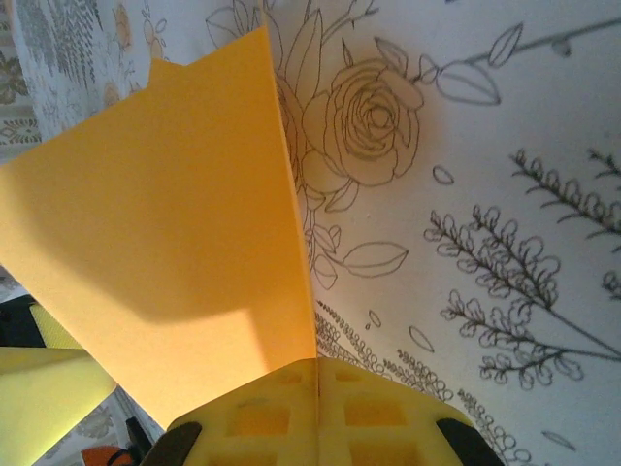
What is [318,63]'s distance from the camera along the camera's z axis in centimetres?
8.7

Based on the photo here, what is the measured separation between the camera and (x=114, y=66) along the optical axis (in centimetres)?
19.5

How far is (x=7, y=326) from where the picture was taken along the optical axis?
0.175 meters

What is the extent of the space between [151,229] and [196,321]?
0.102 feet

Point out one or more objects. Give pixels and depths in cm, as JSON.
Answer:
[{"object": "paper plane", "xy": [166, 243], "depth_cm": 10.3}]

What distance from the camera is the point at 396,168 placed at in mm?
78

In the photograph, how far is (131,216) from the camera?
0.329 ft

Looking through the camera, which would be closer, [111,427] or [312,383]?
[312,383]

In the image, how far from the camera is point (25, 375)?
11.5cm

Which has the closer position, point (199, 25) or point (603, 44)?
point (603, 44)

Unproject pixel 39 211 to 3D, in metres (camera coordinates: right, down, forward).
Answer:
(-0.073, -0.006, 0.100)

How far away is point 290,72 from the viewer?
3.73 inches

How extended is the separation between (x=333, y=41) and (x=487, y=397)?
8.1 centimetres

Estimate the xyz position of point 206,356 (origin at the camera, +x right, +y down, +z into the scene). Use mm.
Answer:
(-34, 39, 119)

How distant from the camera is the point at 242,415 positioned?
69 millimetres

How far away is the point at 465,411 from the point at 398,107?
0.065m

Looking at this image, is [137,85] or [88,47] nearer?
[137,85]

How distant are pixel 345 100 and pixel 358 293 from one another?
47mm
